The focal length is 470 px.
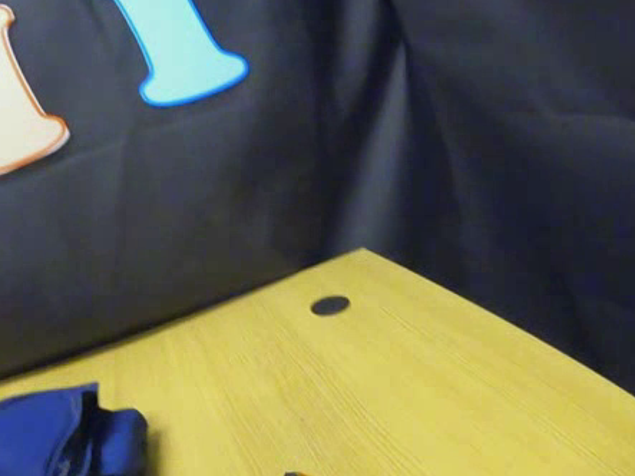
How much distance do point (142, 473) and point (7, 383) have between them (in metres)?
0.398

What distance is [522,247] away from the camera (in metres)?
0.848

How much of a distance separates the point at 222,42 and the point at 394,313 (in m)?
0.513

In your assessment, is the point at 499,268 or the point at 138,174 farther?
the point at 499,268

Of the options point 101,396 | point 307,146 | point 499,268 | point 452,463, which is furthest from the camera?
point 499,268

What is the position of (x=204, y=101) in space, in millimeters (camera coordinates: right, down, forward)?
(-155, -236, 652)

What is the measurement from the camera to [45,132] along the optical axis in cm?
55.5

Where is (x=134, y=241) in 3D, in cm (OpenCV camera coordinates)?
(-26.3, 0.3, 62.9)

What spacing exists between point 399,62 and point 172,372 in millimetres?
750

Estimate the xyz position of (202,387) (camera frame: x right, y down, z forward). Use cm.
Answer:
(-12.8, 19.8, 49.9)

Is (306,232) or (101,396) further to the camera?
(306,232)

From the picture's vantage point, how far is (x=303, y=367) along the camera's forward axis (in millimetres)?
503

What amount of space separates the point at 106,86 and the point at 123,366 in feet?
1.530

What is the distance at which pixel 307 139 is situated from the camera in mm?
743

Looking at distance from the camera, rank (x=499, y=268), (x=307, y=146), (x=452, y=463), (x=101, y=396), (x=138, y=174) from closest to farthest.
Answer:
(x=452, y=463)
(x=101, y=396)
(x=138, y=174)
(x=307, y=146)
(x=499, y=268)

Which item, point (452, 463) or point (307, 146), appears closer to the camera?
point (452, 463)

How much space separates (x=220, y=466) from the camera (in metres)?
0.365

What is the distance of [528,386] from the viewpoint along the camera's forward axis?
0.379 meters

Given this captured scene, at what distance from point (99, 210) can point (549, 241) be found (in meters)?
0.773

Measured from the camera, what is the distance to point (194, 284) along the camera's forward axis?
684 millimetres

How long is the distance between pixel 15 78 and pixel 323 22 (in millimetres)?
521

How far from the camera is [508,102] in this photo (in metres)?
0.730

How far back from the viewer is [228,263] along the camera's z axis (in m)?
0.704
